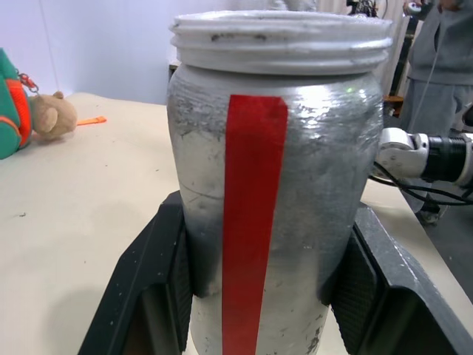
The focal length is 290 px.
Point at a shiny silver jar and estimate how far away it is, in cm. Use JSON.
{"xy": [334, 110], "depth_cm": 5.5}
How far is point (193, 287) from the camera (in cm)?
7.8
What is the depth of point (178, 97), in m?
0.061
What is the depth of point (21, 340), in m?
0.231
